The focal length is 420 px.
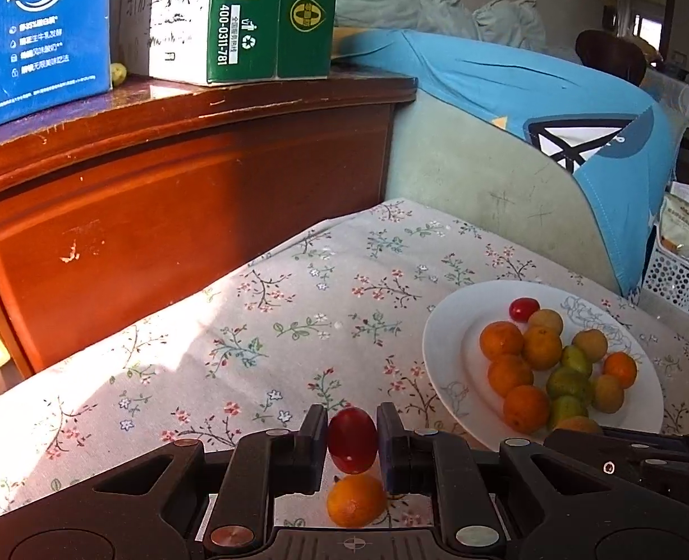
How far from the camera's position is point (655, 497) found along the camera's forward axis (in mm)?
56

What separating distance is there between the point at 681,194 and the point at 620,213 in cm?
116.5

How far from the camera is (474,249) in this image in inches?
16.98

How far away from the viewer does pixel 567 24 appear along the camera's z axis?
159.1 centimetres

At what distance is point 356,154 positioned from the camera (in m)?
0.46

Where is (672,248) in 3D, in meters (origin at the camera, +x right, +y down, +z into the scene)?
(0.954, -0.113, 0.949)

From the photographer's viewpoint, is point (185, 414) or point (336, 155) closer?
point (185, 414)

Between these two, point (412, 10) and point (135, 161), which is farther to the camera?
point (412, 10)

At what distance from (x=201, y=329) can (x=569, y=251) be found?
0.37 m

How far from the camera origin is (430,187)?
0.50 metres

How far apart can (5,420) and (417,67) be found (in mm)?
533

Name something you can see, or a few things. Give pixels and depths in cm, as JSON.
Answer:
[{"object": "orange mandarin", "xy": [355, 498], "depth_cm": 18.3}, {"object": "floral tabletop", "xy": [253, 341], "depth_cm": 30.7}, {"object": "small red cherry tomato", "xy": [351, 439], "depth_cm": 13.4}]

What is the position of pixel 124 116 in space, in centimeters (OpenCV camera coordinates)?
(-14.4, -11.0, 23.4)

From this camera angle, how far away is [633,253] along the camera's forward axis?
1.181ft

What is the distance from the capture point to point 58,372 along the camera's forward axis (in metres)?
0.26

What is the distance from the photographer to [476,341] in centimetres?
31.3

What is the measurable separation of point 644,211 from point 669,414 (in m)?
0.20

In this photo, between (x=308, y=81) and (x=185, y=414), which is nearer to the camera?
(x=185, y=414)
